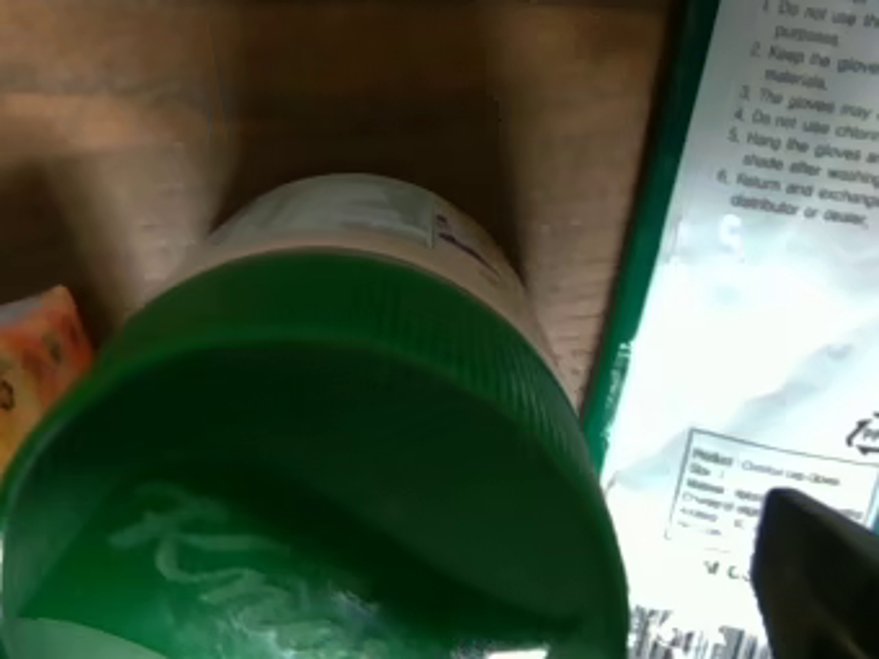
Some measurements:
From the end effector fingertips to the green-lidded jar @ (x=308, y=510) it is 1 inch.
